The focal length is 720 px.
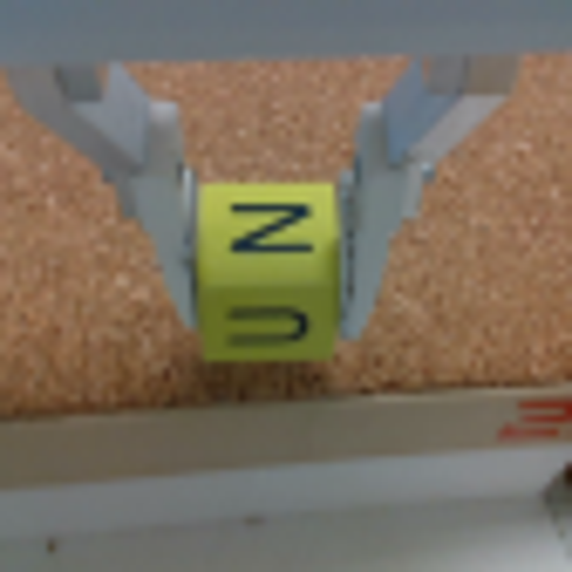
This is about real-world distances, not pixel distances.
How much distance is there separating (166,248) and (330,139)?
0.452ft

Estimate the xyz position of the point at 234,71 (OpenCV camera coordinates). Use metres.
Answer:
(-0.025, -0.092, 0.308)

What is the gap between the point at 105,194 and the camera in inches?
9.84

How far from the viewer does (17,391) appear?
0.641 feet

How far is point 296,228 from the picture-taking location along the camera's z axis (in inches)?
7.12

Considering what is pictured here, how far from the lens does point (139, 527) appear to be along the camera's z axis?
0.281 m

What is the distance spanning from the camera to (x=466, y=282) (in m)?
0.244

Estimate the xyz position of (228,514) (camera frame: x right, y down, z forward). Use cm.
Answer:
(-2.5, 8.9, 28.3)

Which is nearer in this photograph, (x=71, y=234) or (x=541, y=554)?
(x=71, y=234)

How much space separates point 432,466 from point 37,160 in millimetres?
185

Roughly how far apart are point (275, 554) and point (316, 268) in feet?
0.498

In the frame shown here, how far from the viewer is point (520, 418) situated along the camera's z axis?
0.231 metres

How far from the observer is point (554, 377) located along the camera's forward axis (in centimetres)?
22.3

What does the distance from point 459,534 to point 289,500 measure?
0.075m

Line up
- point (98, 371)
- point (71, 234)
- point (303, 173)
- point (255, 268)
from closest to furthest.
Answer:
1. point (255, 268)
2. point (98, 371)
3. point (71, 234)
4. point (303, 173)

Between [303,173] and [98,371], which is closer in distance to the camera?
[98,371]

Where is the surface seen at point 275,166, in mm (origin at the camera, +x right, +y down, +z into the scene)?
(-6, -46, 271)

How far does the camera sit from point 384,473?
0.895 ft

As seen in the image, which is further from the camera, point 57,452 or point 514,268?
point 514,268

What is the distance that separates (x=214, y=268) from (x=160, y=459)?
0.243 feet

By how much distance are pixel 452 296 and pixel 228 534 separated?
132 millimetres

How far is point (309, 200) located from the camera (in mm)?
184

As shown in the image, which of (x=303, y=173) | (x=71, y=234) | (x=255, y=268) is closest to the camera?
(x=255, y=268)
